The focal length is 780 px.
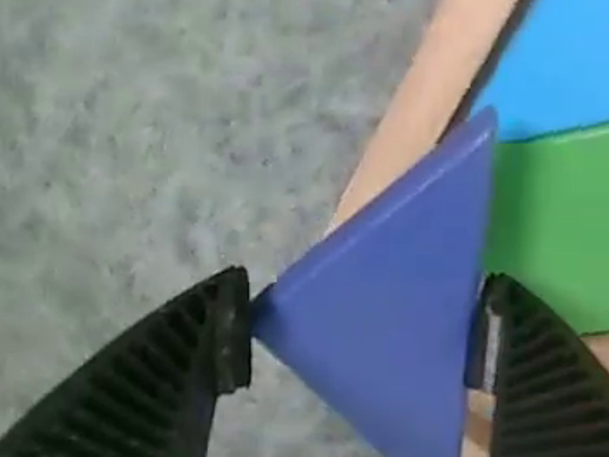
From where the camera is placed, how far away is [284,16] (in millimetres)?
143

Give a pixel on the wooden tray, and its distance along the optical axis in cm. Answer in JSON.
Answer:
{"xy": [487, 18], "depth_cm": 12.3}

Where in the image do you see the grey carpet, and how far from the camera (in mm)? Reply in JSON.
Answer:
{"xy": [63, 18], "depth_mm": 161}

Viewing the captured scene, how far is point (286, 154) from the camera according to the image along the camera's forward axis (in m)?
0.16

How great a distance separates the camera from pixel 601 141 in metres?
0.12

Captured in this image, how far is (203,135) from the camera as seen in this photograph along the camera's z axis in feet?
0.53

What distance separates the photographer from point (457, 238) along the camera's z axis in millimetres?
115

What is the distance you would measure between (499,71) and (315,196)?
4.7 cm

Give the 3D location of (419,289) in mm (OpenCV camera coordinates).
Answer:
(18, 9, 120)

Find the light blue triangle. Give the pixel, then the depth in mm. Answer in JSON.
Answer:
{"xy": [582, 51], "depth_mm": 120}

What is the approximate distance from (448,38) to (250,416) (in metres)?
0.11

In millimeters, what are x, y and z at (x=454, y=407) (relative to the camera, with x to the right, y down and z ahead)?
(25, 30, 131)

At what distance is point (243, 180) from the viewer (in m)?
0.16

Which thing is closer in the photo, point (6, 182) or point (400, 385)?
point (400, 385)

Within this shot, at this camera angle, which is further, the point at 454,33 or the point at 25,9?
the point at 25,9

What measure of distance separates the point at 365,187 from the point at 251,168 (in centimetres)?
2.8

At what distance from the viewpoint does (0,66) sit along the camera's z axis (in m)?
0.17

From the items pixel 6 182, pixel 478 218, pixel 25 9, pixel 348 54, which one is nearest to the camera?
pixel 478 218

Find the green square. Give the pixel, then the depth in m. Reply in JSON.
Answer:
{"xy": [599, 225], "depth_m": 0.128}

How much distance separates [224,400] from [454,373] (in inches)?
3.08

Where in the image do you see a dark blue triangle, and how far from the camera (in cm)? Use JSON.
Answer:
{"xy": [388, 284], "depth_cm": 12.0}

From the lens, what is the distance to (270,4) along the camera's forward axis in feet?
0.47
